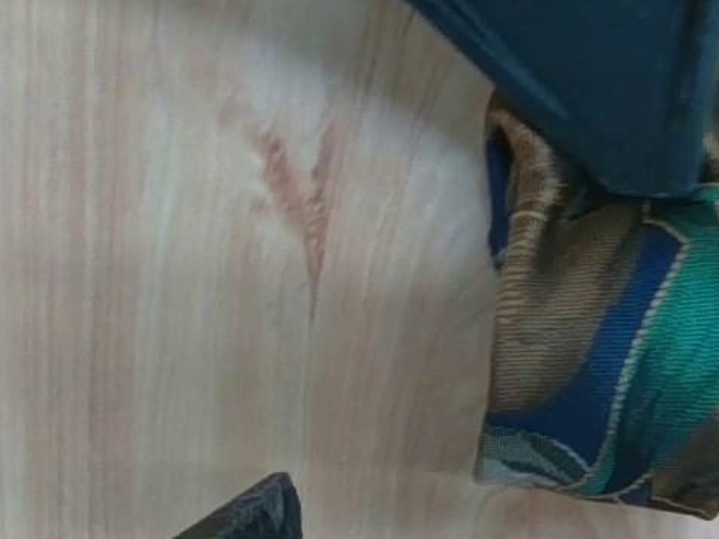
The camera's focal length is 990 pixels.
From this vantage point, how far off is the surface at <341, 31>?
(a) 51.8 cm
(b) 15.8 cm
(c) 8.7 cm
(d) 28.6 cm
b
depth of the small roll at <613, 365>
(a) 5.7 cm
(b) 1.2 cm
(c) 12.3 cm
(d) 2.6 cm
c
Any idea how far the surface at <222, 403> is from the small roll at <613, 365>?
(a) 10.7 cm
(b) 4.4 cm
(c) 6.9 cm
c
